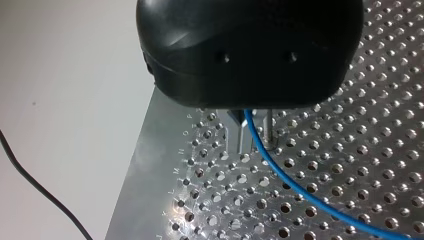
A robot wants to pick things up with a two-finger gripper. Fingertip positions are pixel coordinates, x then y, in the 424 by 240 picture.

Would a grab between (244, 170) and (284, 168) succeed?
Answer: Yes

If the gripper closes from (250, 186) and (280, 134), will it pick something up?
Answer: Yes

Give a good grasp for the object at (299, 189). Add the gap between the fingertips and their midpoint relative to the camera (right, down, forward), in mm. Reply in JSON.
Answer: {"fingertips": [[256, 190], [290, 140]], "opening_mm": 49, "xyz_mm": [46, 30, 237]}

